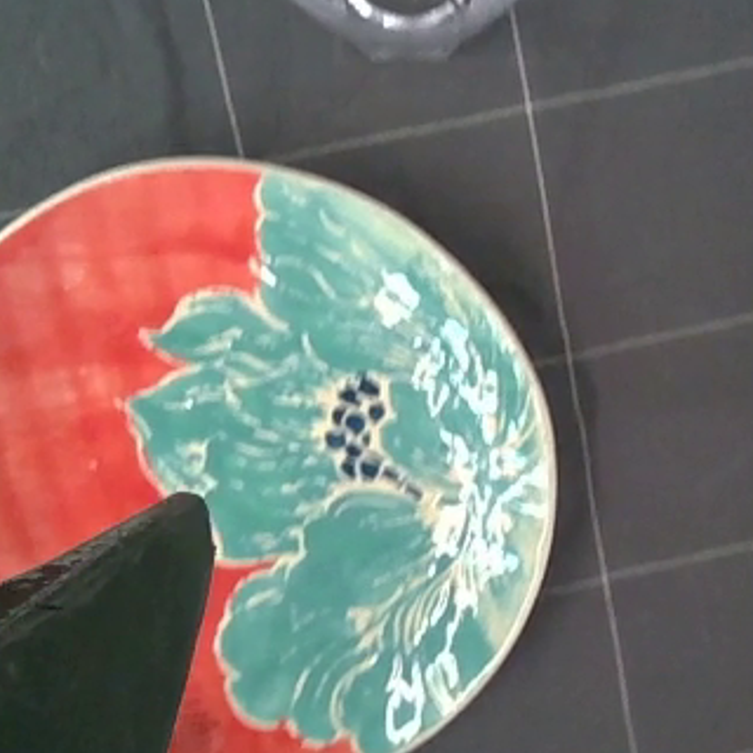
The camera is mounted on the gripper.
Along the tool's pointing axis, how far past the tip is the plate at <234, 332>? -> About 13.3 centimetres
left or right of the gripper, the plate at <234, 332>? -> Left
